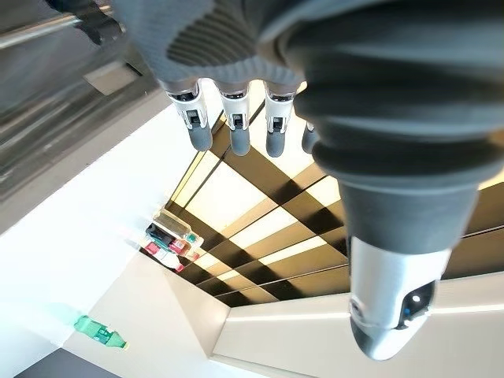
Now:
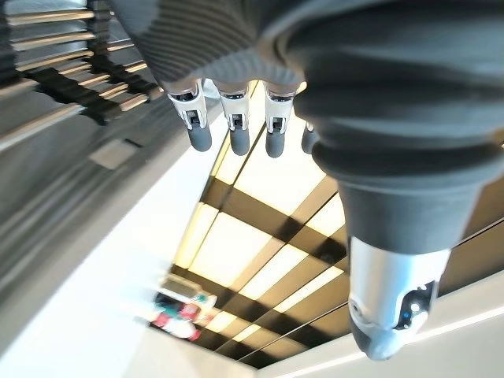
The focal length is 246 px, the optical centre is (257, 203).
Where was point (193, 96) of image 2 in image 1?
on the gripper
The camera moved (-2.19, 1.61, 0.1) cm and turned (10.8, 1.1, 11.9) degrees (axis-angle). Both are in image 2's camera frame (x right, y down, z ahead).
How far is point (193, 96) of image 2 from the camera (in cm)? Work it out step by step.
In image 1: it moves with the camera, so can't triangulate
Estimated depth ≈ 12.7 cm
